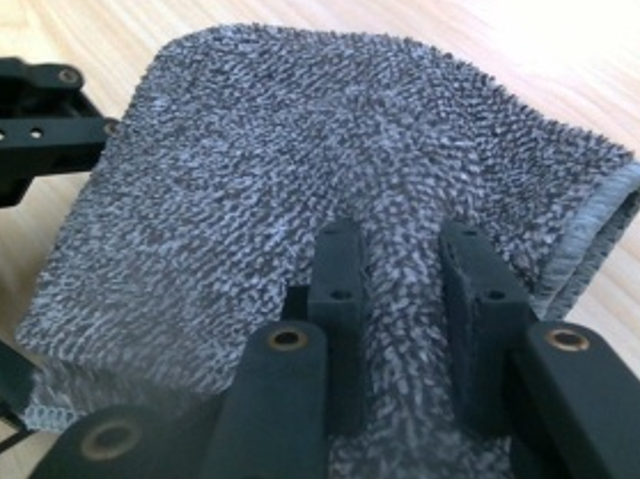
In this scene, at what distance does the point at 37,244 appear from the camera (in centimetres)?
20.5

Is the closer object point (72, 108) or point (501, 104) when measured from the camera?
point (501, 104)

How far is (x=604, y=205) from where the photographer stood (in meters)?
0.11

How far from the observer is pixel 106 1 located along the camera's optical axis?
0.28m

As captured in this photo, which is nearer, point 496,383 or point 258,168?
point 496,383

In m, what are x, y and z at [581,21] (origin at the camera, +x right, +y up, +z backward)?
(0.132, 0.110, -0.240)

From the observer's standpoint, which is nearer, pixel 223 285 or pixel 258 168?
pixel 223 285

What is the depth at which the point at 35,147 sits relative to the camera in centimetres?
15.4

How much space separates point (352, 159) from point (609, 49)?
18.2 cm

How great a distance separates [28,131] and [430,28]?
0.607ft

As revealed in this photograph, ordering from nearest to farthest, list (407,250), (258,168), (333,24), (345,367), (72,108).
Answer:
1. (345,367)
2. (407,250)
3. (258,168)
4. (72,108)
5. (333,24)

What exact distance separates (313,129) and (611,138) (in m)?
0.14

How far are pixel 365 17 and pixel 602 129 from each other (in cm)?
12.8

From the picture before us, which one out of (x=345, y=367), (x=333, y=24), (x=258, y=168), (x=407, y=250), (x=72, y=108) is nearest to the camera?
(x=345, y=367)

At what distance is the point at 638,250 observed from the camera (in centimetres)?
18.0

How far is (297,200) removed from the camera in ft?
0.39

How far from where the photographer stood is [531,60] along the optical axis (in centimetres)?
23.0

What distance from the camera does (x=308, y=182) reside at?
12.4 centimetres

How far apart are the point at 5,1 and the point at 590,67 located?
309 mm

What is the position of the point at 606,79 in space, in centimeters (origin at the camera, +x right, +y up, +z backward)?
(13.3, 7.5, -22.1)

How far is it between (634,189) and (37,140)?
167 millimetres

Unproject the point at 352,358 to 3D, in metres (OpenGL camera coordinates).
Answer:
(0.005, -0.018, -0.074)

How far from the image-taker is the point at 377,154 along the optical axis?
0.12 m
